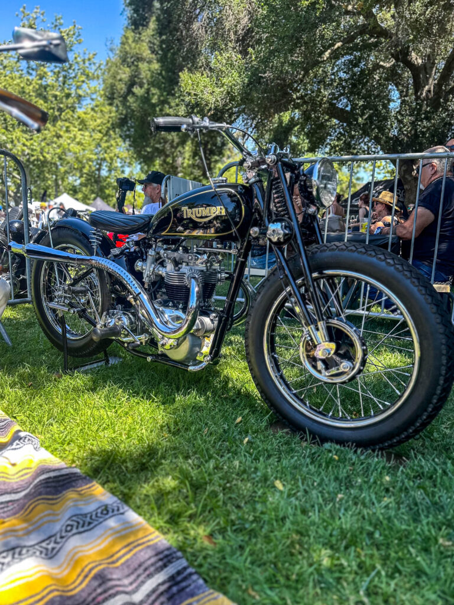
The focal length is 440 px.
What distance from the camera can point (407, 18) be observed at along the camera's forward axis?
9.88m

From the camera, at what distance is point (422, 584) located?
4.67 ft

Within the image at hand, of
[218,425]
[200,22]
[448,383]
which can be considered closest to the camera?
[448,383]

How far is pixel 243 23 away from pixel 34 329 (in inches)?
490

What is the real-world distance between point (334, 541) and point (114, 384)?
1882mm

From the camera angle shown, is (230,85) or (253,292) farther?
(230,85)

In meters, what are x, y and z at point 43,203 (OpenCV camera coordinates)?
(-3.55, -1.92, 8.60)

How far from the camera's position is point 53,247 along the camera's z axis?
3.50 m

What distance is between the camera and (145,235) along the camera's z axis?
3.06 m

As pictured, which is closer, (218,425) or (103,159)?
(218,425)

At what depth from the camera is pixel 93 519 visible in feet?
5.67

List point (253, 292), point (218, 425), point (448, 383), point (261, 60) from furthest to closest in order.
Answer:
point (261, 60) > point (253, 292) > point (218, 425) > point (448, 383)

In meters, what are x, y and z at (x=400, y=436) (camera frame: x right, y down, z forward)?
(0.79, 0.61, 2.02)

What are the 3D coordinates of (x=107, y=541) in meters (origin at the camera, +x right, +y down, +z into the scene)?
(-0.43, 0.87, 1.61)

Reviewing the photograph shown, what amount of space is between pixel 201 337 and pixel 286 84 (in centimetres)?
1178

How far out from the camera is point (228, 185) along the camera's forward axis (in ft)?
8.39

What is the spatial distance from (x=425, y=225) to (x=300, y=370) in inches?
73.4

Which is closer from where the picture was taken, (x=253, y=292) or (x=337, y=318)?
(x=337, y=318)

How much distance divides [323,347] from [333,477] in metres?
0.59

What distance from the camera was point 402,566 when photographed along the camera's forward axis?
149cm

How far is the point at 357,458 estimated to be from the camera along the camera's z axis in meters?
2.10

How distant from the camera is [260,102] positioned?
12672mm

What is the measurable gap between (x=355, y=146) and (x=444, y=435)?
12797mm
